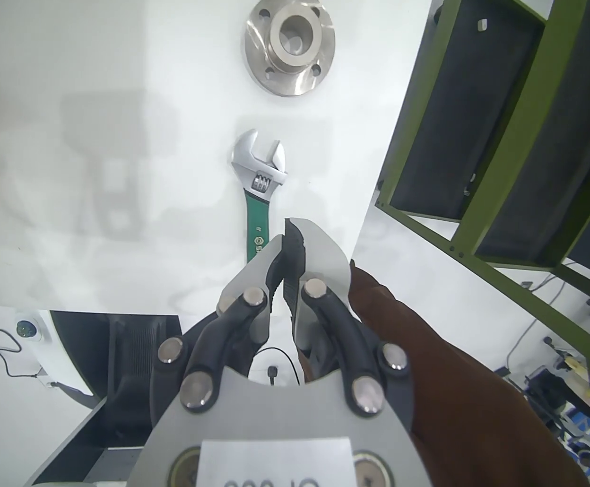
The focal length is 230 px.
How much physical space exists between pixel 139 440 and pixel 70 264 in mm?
694

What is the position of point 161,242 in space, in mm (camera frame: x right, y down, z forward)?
(-114, 0, 186)

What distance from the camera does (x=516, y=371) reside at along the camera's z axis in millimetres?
1791

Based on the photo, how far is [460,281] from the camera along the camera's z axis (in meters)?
1.232

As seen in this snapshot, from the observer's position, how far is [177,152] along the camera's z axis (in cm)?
15.5

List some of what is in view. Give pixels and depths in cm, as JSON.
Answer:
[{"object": "steel flange", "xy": [289, 45], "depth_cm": 13.0}]

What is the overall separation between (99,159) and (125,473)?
2.511 feet

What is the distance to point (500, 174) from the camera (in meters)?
0.415

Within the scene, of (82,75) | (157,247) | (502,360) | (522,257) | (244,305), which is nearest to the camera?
(244,305)

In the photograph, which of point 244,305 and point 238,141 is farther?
point 238,141

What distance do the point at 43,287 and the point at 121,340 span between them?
53.6cm

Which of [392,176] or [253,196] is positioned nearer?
[253,196]

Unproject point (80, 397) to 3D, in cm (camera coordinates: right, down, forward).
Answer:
(-65.6, 47.4, 62.4)

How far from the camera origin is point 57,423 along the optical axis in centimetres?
109.6

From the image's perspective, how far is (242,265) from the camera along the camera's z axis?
0.689 feet

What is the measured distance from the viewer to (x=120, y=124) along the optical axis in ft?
0.459

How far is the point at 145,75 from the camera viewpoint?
129 mm

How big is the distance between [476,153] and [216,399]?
0.988 meters
